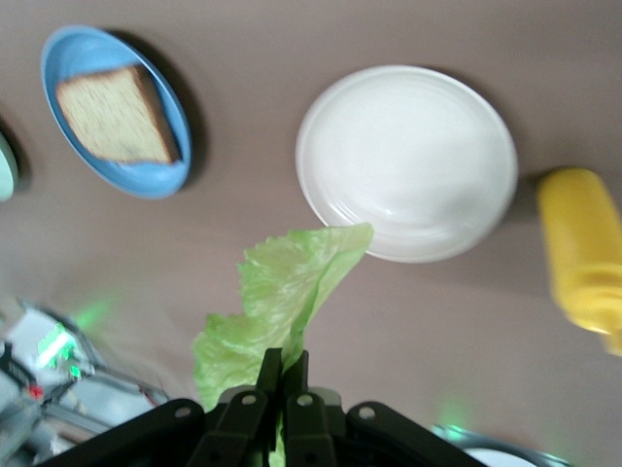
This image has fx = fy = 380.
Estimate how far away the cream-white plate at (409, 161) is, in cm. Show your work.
Physical span: about 20.0 cm
Opposite edges: (316, 100), (497, 224)
Span in the image = sqrt((497 - 316)^2 + (224 - 100)^2) = 219 px
Distance from the camera = focal length * physical span / span in the image = 380 * 20.0 / 219 = 34.7 cm
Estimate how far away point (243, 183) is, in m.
0.46
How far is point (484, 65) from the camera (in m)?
0.30
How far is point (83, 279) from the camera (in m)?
0.75
